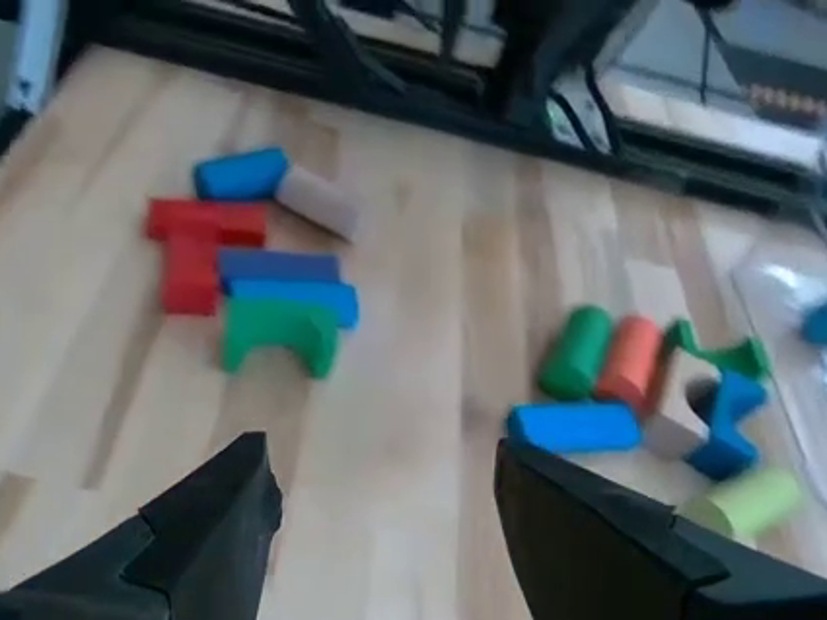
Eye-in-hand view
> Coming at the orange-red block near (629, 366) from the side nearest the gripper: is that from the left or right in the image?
Left.
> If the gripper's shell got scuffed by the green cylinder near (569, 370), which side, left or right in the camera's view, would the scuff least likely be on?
Left.
